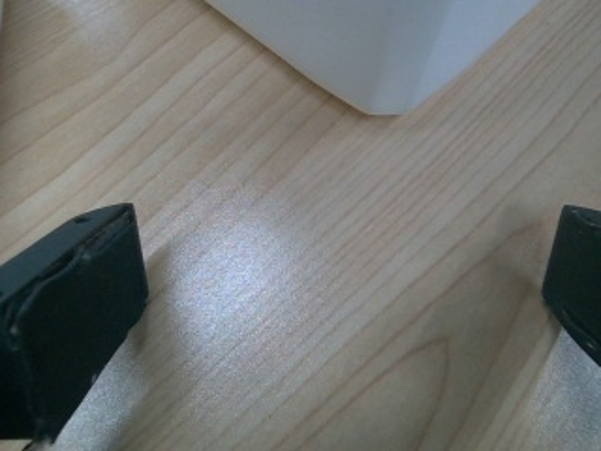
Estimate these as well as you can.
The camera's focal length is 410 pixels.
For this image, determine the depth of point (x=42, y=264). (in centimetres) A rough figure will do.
6 cm or so.
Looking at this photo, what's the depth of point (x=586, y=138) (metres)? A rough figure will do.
Roughly 0.11 m.
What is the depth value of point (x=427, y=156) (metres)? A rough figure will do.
About 0.11 m.
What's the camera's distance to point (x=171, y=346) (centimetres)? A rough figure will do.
It's about 9 cm away.
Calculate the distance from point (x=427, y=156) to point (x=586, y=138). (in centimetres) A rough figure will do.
My estimate is 5 cm.
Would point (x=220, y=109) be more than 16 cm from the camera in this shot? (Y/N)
N
